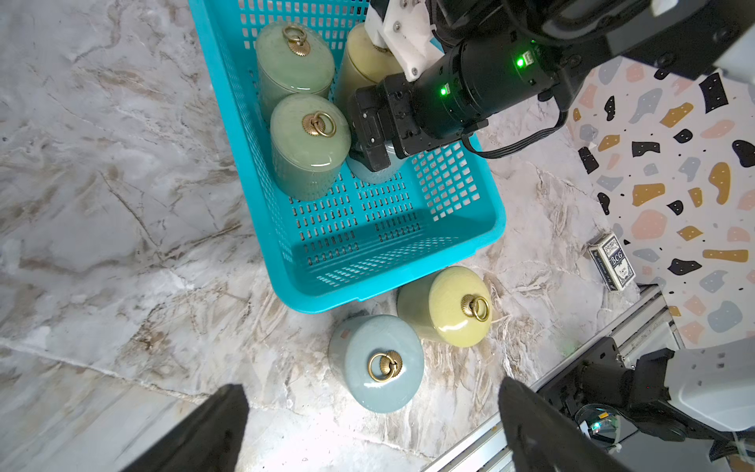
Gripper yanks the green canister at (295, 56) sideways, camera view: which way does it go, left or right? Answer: right
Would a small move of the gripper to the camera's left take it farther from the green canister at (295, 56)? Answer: no
